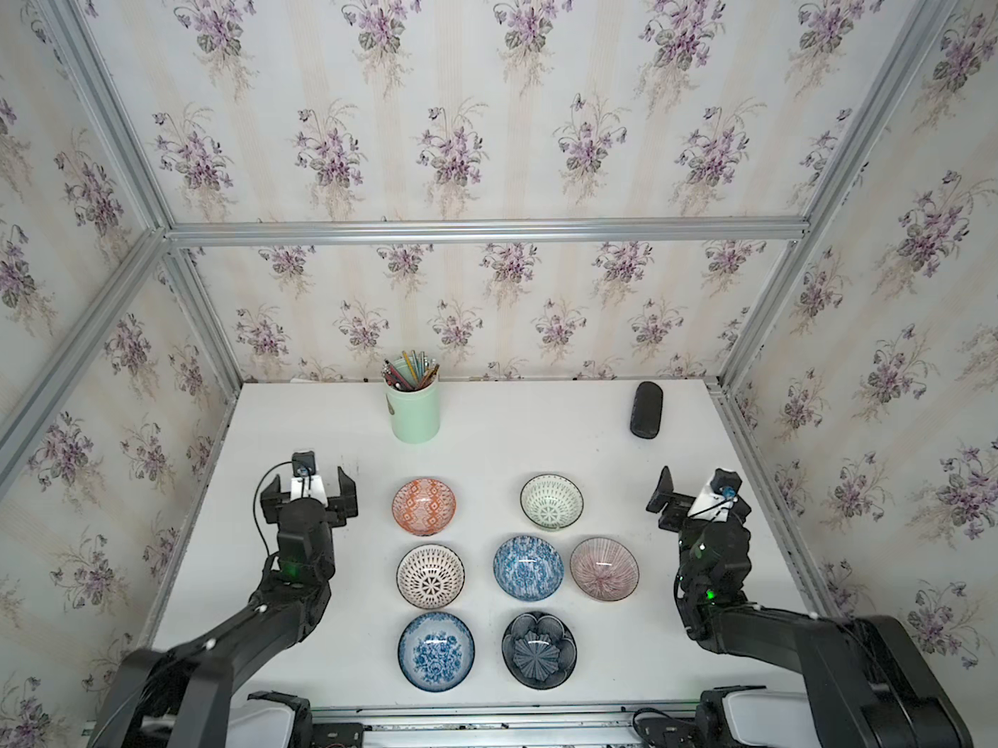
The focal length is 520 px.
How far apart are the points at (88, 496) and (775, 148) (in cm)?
125.8
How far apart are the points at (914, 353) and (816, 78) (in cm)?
45.2
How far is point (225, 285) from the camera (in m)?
1.08
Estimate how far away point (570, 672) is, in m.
0.77
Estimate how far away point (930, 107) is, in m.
0.75
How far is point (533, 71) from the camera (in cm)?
80.5
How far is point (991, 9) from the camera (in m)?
0.67
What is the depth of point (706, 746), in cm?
68.8
